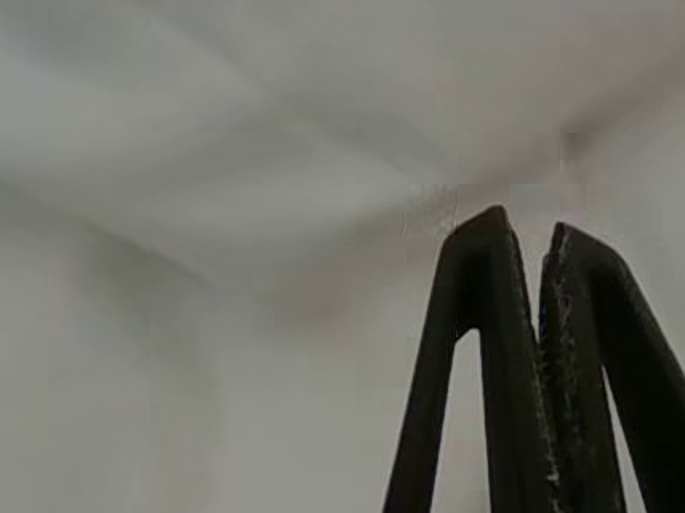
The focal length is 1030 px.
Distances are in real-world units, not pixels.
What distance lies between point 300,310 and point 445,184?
0.183ft

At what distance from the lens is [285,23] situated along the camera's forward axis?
0.25 meters

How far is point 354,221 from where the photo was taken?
0.841 ft

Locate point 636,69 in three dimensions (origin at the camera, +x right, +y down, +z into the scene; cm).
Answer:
(7.8, -4.9, 26.3)

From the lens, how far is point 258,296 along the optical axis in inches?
10.72

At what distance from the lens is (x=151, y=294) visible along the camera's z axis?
27.9cm

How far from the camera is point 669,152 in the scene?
0.29 m

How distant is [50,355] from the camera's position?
10.77 inches

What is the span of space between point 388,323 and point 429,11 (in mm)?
86

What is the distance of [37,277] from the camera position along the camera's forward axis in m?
0.28

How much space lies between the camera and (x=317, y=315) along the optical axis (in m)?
0.28

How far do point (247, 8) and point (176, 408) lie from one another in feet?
0.34

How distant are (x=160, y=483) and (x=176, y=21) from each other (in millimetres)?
115

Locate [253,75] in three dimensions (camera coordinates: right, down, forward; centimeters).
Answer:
(-2.0, -4.3, 24.9)

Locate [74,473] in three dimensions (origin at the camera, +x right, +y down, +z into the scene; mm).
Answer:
(-66, 55, 264)

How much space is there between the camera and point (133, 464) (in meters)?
0.27
